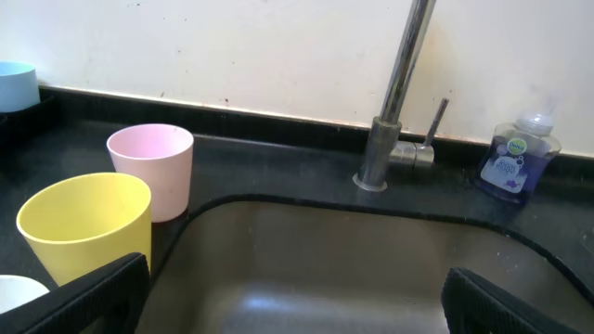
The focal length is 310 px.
[INFO] distance from fingertips to the soap bottle seen at [524, 147] (m): 0.43
[INFO] the faucet seen at [386, 151] depth along approach from the fingertips (m): 0.27
[INFO] remaining fingertip advance to the pink cup seen at [149, 147] (m): 0.20
[INFO] remaining fingertip advance to the yellow cup seen at [83, 221] (m): 0.11
[INFO] the pink cup seen at [149, 147] lateral position vs fingertips (m; use signs: + is right): -0.15
